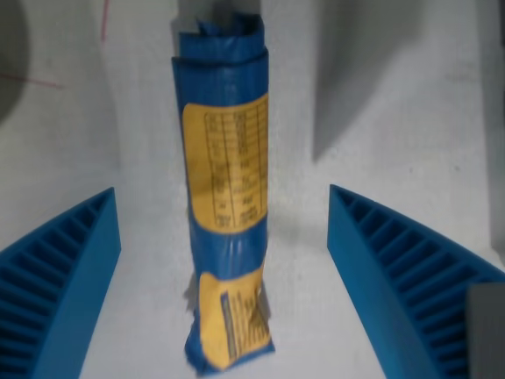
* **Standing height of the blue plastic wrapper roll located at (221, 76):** 3.7 cm
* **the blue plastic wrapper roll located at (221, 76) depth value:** 17.5 cm
